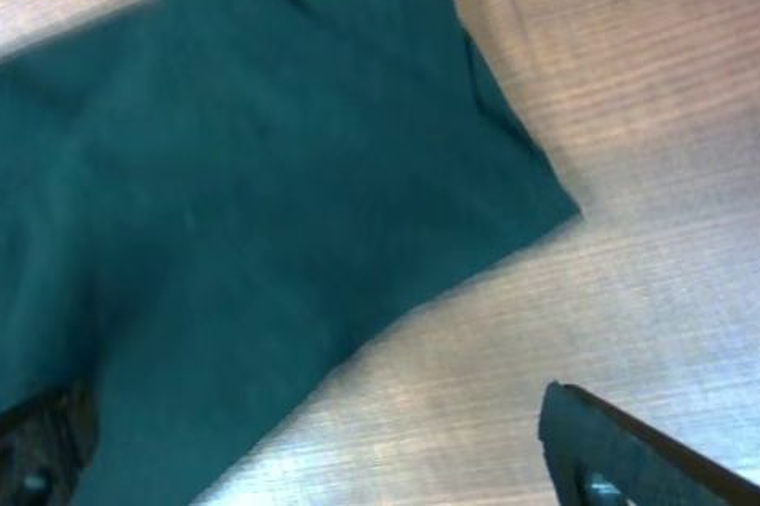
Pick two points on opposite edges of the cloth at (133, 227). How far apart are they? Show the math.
Physical size ≈ 17.5 cm
Edges: (45, 41), (241, 454)
Apparent size = √((241 - 45)² + (454 - 41)²) = 457 px
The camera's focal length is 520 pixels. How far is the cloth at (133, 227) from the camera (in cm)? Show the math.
Depth = focal length · physical size / apparent size = 520 · 17.5 / 457 = 19.9 cm
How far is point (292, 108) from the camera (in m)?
0.184
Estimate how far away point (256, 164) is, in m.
0.184
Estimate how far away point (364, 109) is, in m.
0.179
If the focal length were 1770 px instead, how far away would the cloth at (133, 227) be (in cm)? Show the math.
Depth = focal length · physical size / apparent size = 1770 · 17.5 / 457 = 67.8 cm
